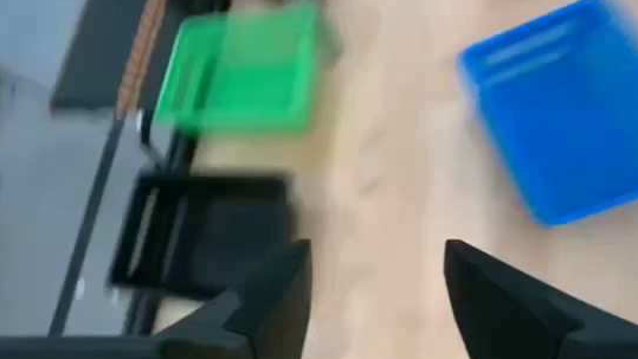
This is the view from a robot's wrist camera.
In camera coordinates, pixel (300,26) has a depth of 37 cm.
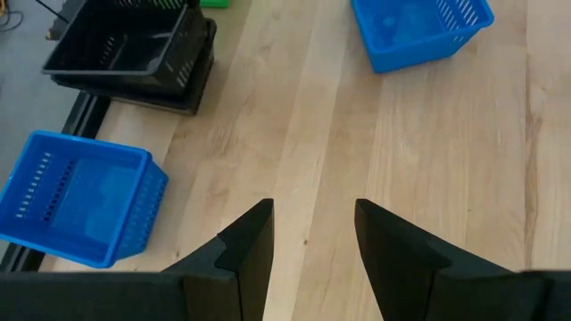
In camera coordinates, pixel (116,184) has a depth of 34 cm.
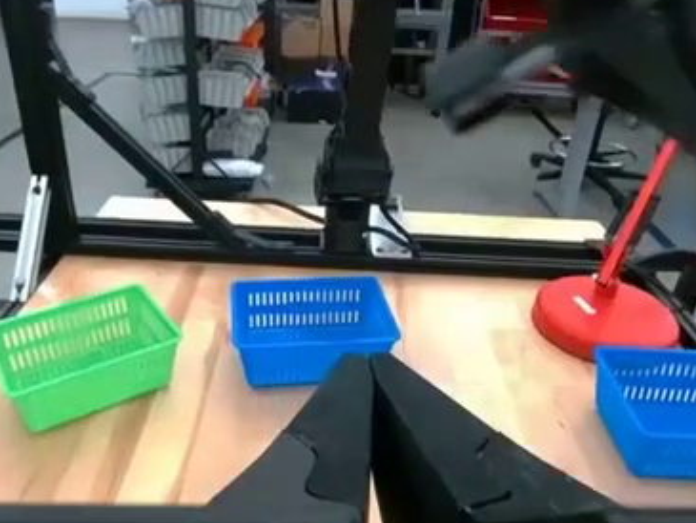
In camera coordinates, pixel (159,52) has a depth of 259 cm.
